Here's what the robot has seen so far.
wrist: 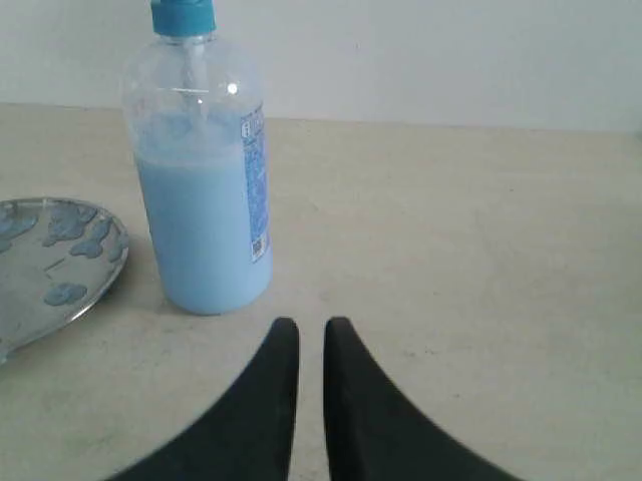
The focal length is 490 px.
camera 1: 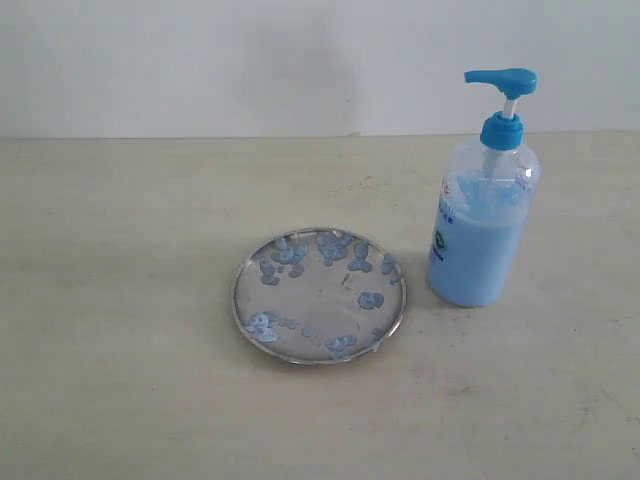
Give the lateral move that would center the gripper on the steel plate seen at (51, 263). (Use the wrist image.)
The left/right gap between the gripper fingers and the steel plate seen at (51, 263) measures 21.5 cm to the left.

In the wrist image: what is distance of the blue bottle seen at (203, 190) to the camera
The camera is separated from the blue bottle seen at (203, 190) by 30.5 cm.

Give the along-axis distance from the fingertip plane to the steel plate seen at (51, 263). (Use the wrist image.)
The along-axis distance from the fingertips to the steel plate seen at (51, 263) works out to 27.1 cm.

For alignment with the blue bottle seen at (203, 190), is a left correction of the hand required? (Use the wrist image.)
Yes.

